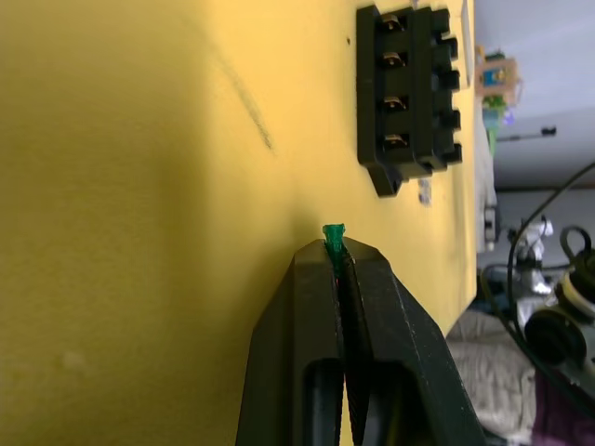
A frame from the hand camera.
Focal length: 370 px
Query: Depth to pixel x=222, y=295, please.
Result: Roughly 82 millimetres from the viewpoint.
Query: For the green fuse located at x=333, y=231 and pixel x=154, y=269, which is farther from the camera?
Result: That would be the green fuse located at x=333, y=231.
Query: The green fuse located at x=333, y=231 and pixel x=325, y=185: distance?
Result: I get 35 millimetres.
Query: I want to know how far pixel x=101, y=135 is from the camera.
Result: About 61 millimetres from the camera.
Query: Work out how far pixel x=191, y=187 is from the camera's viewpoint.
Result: About 76 millimetres.
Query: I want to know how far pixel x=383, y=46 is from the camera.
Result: 139 millimetres, roughly.
